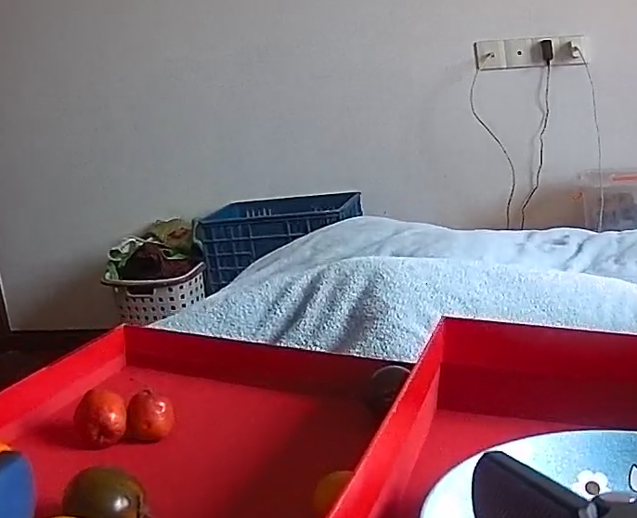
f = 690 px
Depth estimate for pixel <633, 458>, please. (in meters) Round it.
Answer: 0.3 metres
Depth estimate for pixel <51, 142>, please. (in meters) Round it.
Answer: 2.4 metres
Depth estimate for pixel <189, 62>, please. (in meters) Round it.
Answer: 2.2 metres
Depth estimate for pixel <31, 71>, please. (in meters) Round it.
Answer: 2.4 metres
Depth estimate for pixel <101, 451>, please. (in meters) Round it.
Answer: 0.4 metres
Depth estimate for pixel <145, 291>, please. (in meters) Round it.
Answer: 2.0 metres
